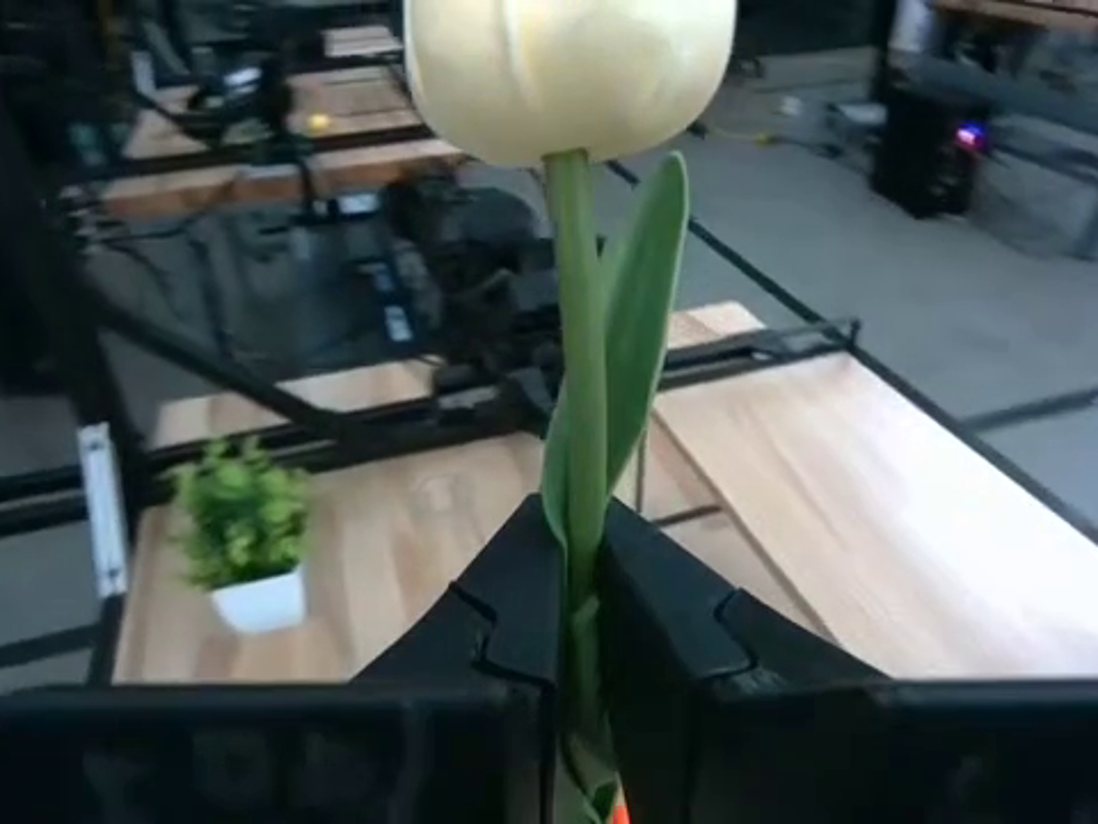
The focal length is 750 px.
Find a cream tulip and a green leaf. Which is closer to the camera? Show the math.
Cream tulip: at (545, 76), depth ≈ 8.1 cm
Green leaf: at (641, 255), depth ≈ 10.2 cm
Compare the depths: 8.1 < 10.2
Answer: cream tulip
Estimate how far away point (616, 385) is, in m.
0.101
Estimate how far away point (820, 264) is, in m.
2.975
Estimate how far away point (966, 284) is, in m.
2.786
